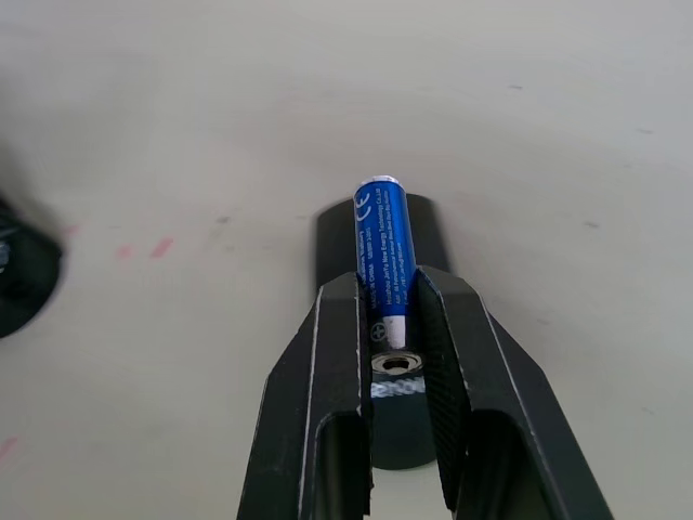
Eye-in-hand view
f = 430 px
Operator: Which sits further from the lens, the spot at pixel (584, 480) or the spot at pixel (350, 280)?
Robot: the spot at pixel (350, 280)
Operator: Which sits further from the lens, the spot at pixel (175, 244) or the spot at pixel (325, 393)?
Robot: the spot at pixel (175, 244)
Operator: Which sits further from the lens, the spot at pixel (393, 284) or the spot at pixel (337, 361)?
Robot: the spot at pixel (393, 284)
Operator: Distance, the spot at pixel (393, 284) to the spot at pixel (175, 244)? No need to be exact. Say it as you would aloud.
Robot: one hundred fifty-nine millimetres
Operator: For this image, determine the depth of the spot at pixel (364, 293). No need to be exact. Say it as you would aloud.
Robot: ninety-two millimetres
